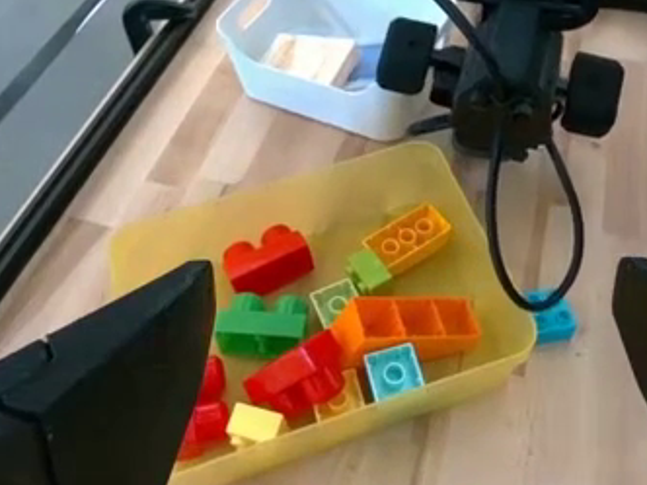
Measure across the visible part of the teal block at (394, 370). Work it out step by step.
Real size ≈ 3.3 cm
Edge pixels: (369, 379), (417, 363)
Size in pixels = √((417 - 369)² + (379 - 363)²) = 51 px
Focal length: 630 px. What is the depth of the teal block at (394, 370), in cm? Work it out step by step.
Depth = focal length × real size / size in pixels = 630 × 3.3 / 51 = 40.8 cm
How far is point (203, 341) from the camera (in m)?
0.100
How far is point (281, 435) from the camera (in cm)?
36.4
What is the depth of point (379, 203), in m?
0.522
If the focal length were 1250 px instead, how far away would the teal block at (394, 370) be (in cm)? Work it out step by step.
Depth = focal length × real size / size in pixels = 1250 × 3.3 / 51 = 80.9 cm
